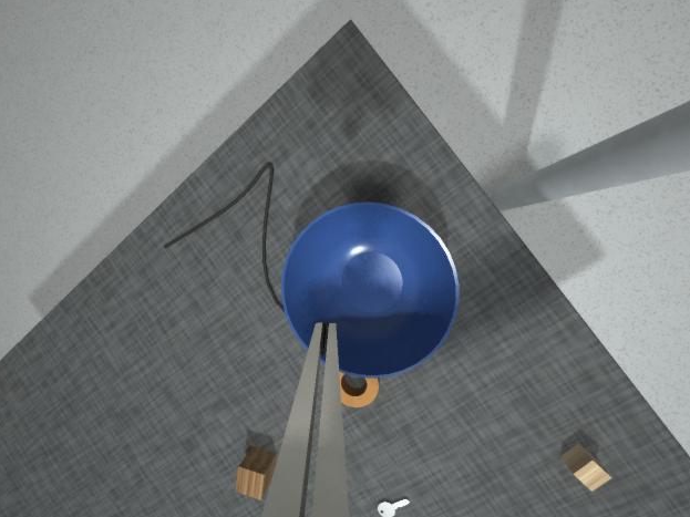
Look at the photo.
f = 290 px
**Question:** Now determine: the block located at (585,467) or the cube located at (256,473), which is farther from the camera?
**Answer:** The cube

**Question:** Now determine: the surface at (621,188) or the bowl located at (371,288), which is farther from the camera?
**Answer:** The surface at (621,188)

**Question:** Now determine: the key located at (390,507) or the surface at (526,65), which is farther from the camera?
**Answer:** The surface at (526,65)

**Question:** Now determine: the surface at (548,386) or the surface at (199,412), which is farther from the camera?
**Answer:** The surface at (199,412)

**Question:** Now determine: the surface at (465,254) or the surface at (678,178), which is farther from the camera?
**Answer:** The surface at (678,178)

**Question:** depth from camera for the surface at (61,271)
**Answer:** 1.63 m

